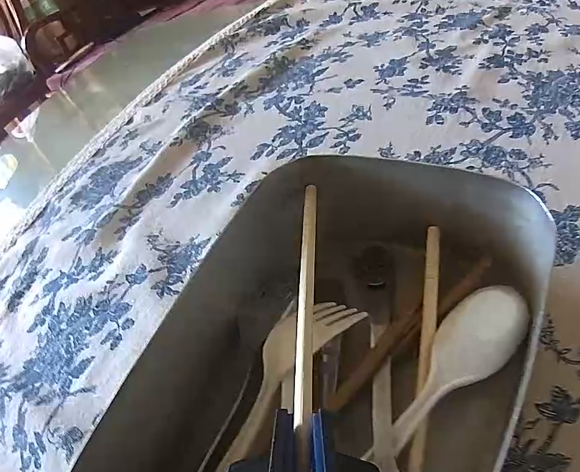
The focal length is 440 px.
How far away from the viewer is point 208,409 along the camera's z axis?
0.17m

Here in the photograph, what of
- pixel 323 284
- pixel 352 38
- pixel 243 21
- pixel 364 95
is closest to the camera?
pixel 323 284

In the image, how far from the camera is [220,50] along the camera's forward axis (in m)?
0.51

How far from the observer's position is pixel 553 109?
26.4cm

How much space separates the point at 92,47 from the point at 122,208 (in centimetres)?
142.7

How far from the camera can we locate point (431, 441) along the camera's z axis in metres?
0.14

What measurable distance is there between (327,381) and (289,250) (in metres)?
0.07

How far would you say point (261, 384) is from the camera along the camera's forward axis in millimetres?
170

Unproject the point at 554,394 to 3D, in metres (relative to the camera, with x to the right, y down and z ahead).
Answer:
(0.103, 0.057, 0.141)

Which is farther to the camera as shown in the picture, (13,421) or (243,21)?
(243,21)

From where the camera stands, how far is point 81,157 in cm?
42.9

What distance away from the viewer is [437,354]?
0.15 metres

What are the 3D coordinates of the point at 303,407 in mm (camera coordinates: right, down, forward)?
(4, 48, 118)

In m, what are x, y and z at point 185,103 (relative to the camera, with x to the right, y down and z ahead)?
(-0.102, -0.133, 0.415)

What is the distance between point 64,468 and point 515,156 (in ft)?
0.99

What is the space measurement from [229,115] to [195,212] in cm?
12.1

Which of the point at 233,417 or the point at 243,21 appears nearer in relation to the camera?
the point at 233,417

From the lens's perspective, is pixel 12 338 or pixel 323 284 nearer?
pixel 323 284

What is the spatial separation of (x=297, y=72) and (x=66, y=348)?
0.31 m

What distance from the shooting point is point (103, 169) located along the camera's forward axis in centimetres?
38.1

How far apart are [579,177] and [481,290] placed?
11.3 centimetres

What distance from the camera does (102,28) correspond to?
150.7cm

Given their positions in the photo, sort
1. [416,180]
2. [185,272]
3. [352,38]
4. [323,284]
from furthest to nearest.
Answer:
1. [352,38]
2. [185,272]
3. [323,284]
4. [416,180]
